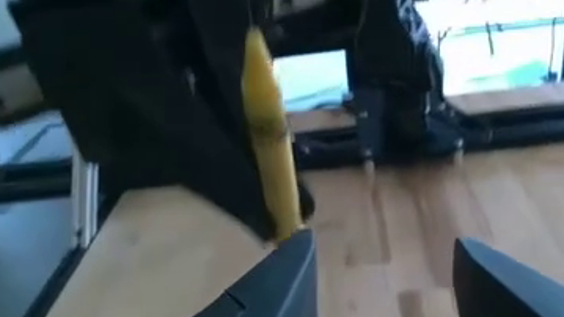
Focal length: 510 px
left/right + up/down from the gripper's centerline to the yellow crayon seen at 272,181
Approximately 3.0 centimetres left and 0.8 centimetres up.
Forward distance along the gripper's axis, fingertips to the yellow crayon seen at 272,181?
That'd be 2.3 centimetres.
